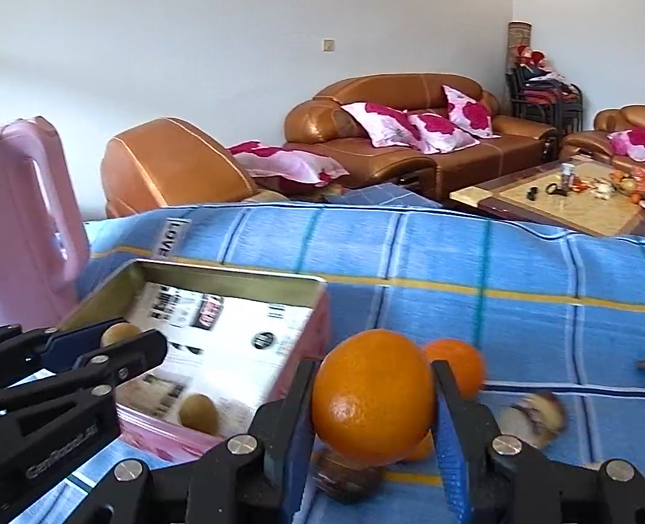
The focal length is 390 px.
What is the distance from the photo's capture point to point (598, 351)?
0.766 feet

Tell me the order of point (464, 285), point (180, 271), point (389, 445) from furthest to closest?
1. point (180, 271)
2. point (464, 285)
3. point (389, 445)

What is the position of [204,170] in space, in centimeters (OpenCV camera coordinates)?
(-34.9, -26.3, 107.2)

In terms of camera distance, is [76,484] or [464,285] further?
[464,285]

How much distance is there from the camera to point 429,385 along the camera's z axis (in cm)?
10.0

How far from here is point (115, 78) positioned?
1784 mm

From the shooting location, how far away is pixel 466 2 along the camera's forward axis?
115.21 inches

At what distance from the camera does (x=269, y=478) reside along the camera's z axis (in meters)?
0.070

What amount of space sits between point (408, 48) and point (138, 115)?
2.158m

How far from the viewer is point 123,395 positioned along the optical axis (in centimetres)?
25.6

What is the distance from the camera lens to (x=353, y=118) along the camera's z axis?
2.260 meters

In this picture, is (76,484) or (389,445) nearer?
(389,445)

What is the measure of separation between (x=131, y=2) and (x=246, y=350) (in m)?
2.300

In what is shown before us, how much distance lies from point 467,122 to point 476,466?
2943 millimetres

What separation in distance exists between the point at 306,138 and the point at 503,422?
232.5 cm

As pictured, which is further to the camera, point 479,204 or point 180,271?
point 479,204

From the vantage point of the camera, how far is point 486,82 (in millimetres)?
3409

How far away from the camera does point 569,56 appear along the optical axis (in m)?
3.011

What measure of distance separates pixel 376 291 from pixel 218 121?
7.375 ft

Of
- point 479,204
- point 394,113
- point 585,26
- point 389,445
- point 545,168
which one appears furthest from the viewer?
point 585,26

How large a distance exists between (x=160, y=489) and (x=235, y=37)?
253.0 cm

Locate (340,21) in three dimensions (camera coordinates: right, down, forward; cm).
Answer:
(7.8, -173.3, 240.5)

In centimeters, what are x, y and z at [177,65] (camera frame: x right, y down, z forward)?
(-88.4, -114.6, 196.2)
